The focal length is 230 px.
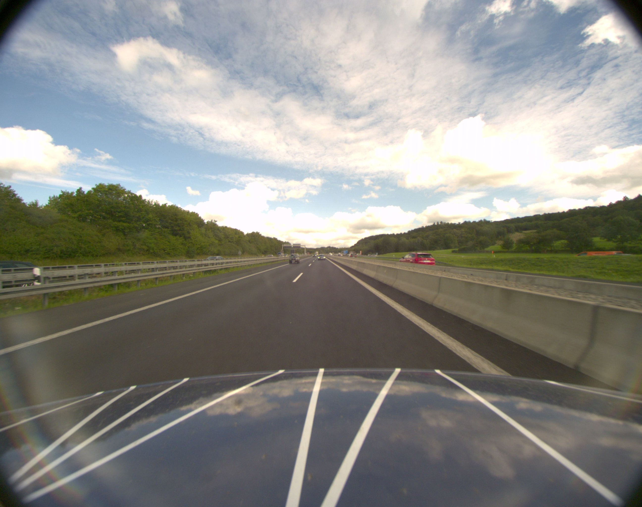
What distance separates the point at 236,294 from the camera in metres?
9.78

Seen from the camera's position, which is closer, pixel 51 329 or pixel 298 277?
pixel 51 329

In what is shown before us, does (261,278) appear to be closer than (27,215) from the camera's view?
Yes

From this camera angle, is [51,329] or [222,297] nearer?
[51,329]

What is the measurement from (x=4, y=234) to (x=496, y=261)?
194 feet

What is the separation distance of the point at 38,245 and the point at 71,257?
3.90 m

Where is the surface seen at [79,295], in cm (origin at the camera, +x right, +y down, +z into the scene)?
(-1096, 177, 1020)

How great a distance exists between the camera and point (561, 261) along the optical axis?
23.3m

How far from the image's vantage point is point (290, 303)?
7746 millimetres

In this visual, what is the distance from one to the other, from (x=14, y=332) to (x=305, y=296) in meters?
7.52

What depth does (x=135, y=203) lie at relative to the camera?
42.1m

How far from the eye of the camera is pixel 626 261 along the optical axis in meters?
19.0

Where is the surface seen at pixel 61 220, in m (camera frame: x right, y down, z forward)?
(-37.29, -5.12, 32.27)

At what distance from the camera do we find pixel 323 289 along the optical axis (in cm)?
1057

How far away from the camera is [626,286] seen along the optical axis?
11.6m

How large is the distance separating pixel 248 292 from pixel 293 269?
526 inches

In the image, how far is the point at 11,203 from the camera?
95.3 ft

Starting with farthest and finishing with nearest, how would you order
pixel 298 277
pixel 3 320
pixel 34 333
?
pixel 298 277, pixel 3 320, pixel 34 333

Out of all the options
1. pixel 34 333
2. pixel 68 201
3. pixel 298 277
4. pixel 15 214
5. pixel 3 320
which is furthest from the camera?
pixel 68 201

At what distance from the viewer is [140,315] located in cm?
670

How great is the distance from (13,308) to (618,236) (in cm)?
11248

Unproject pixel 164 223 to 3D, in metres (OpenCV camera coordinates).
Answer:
(-34.61, -7.21, 49.44)

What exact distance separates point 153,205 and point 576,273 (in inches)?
2626
